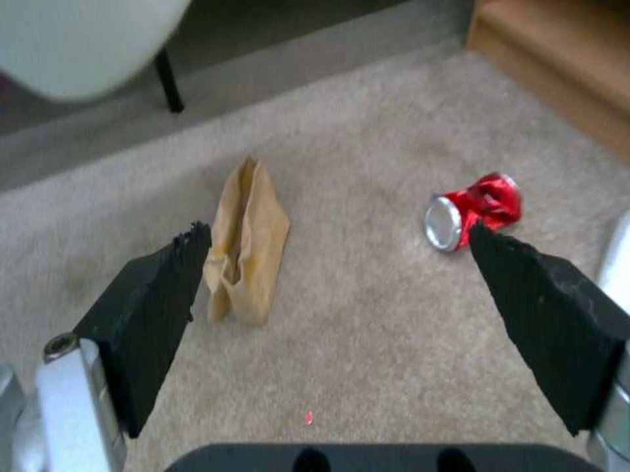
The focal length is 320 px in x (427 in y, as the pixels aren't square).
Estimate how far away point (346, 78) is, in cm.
64.1
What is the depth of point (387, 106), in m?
0.583
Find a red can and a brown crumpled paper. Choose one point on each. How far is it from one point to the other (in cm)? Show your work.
Red can: at (472, 210), depth ≈ 39.8 cm
Brown crumpled paper: at (246, 245), depth ≈ 37.2 cm
Difference across the image ≈ 27.8 cm
Depth difference = 39.8 - 37.2 = 2.6 cm
Straight-line distance = √(difference across the image² + depth difference²) = √(27.8² + 2.6²) = 27.9 cm
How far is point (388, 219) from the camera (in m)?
0.443
